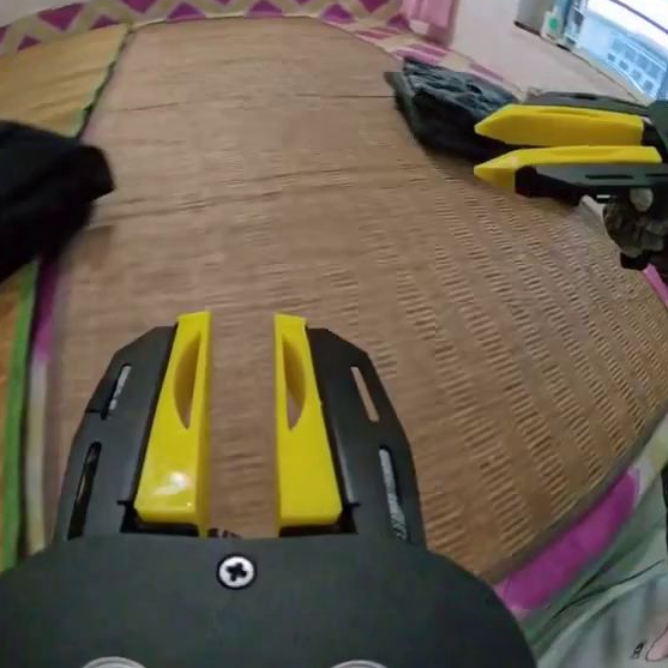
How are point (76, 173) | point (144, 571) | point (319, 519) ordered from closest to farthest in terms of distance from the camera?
point (144, 571) < point (319, 519) < point (76, 173)

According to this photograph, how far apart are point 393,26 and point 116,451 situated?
222.1 centimetres

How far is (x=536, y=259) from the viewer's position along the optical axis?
1.175 ft

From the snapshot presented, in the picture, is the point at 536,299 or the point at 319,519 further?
the point at 536,299

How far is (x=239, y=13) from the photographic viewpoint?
1112 mm

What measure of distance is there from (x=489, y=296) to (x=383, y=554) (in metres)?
0.295

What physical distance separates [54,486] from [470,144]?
0.639 m

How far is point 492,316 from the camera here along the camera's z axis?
293 millimetres

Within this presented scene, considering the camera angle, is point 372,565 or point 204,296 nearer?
point 372,565

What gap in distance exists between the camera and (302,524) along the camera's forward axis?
0.064m

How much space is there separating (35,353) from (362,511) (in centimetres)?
25.7

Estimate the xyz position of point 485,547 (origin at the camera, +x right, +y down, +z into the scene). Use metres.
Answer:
(0.107, 0.139, 0.193)

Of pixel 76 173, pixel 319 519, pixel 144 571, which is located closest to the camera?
pixel 144 571

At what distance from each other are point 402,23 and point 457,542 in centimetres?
221.8

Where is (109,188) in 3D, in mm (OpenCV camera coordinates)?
(-234, -157, 285)

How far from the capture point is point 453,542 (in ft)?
0.626

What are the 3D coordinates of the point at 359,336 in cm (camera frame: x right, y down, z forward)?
(1.9, 0.2, 25.6)

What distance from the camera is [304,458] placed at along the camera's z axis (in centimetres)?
7.5

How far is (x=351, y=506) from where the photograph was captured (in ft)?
0.221

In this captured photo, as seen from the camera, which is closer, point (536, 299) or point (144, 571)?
point (144, 571)

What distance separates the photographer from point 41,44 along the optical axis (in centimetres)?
73.8

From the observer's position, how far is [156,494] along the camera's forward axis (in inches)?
2.33

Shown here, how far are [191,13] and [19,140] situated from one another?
1521 mm
